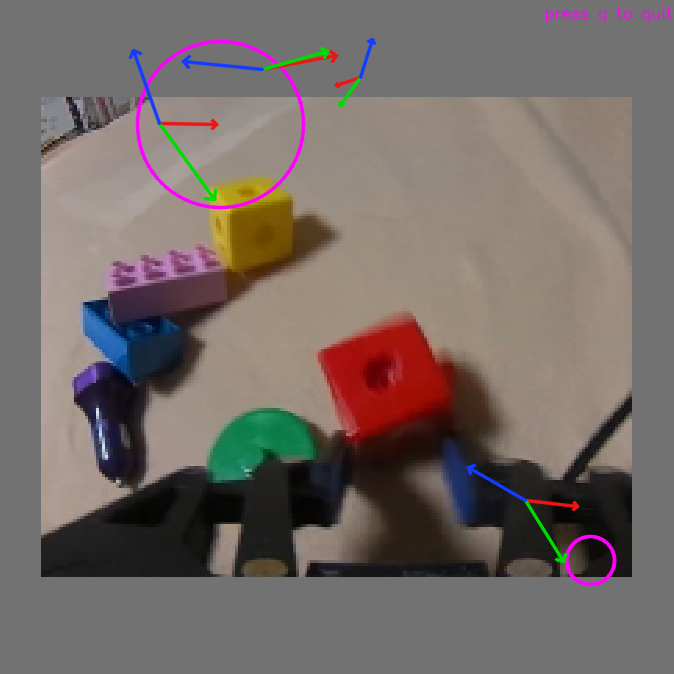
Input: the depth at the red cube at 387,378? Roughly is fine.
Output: About 13 cm
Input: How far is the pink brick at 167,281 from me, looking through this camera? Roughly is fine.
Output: About 20 cm
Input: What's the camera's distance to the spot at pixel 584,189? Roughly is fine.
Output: About 22 cm
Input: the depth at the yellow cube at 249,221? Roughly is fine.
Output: About 21 cm
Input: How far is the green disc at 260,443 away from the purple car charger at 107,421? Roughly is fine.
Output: About 8 cm
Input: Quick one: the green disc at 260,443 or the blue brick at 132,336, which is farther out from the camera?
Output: The blue brick
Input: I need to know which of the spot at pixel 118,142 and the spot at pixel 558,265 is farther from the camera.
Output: The spot at pixel 118,142
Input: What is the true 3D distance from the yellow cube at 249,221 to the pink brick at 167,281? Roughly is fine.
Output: About 5 cm
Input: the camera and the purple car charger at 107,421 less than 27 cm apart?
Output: Yes
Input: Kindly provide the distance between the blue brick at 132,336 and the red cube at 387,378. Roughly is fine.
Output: About 13 cm
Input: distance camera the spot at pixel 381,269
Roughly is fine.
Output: About 21 cm
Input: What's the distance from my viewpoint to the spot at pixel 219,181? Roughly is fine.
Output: About 32 cm
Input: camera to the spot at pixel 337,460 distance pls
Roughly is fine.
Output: About 11 cm
